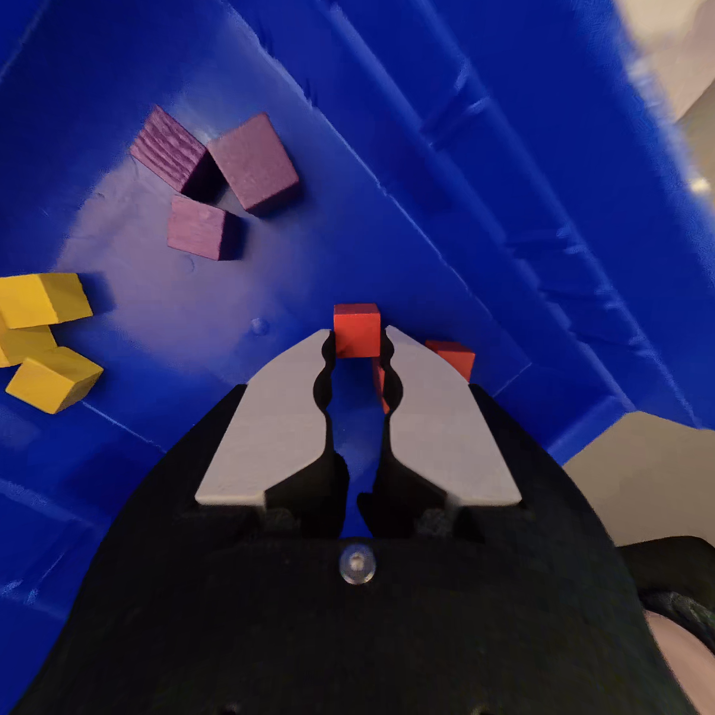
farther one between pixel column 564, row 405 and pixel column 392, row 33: Pixel column 564, row 405.
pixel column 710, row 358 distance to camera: 0.083 m.
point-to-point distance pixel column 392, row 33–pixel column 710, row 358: 0.121 m.
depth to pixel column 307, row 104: 0.129 m.
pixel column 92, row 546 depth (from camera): 0.119 m.
